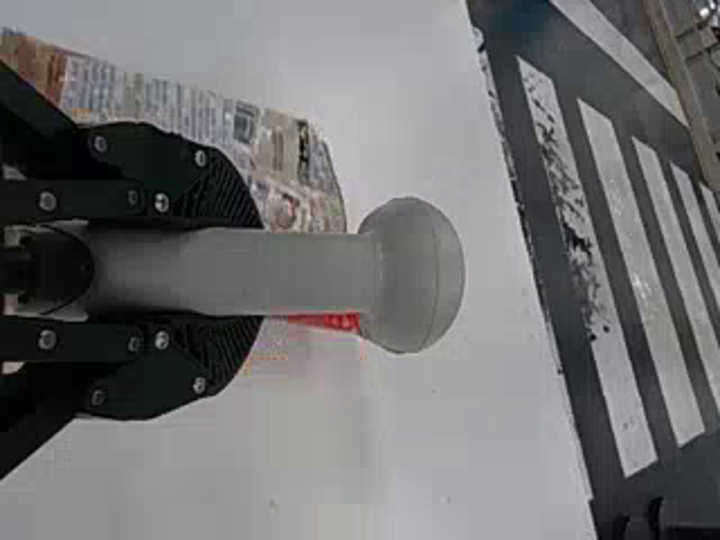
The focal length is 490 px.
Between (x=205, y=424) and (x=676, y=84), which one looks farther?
(x=676, y=84)

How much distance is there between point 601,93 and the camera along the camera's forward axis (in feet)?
11.597

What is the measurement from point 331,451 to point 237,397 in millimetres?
79

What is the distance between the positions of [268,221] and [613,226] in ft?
9.946

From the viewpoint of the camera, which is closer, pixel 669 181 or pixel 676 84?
pixel 669 181

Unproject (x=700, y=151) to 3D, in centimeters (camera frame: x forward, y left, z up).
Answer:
(527.5, -397.8, 138.4)

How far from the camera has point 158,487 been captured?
0.901 ft

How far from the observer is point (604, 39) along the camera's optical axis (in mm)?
4029

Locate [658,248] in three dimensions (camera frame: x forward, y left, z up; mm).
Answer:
(3295, -2144, 153)

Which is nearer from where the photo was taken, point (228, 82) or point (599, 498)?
point (228, 82)

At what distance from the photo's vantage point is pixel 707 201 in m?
4.856

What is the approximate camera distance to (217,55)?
1.283ft

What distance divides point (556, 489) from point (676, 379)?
291.1 centimetres

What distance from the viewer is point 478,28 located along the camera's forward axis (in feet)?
8.050

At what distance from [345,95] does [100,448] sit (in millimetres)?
352

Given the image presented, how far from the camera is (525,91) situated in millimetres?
2620

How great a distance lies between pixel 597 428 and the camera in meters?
2.032
